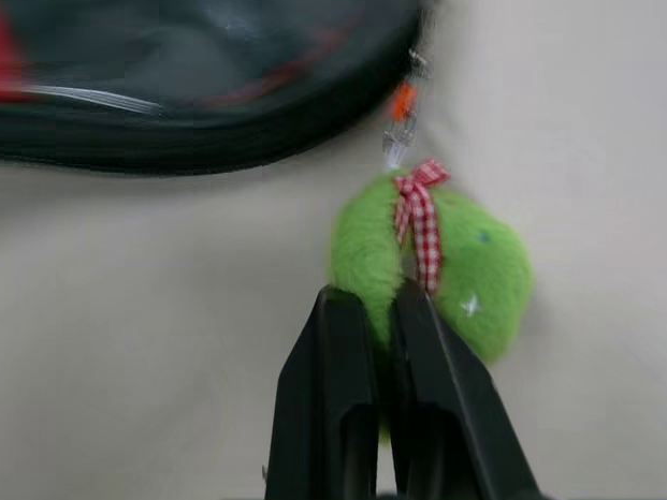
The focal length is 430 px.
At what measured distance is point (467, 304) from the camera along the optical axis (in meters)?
0.095

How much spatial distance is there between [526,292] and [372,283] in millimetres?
43

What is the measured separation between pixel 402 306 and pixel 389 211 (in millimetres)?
27

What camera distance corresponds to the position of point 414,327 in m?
0.072

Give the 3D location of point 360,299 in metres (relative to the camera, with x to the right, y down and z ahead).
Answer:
(0.005, 0.010, 0.081)

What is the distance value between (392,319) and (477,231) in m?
0.039

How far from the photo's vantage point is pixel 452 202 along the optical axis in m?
0.107

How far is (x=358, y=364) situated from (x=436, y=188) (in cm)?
6.1

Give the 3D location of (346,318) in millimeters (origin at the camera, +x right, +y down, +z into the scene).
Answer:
(2, 12, 75)

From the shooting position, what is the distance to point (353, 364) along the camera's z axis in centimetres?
6.6

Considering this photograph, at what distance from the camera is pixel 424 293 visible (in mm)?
82

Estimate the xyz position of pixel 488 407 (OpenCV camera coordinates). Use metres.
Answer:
(0.023, 0.024, 0.064)

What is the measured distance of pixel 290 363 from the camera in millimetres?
72

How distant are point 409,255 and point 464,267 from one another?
0.013 meters

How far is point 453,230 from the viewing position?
102 mm

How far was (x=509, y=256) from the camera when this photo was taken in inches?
3.91

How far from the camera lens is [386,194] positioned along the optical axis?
100 millimetres
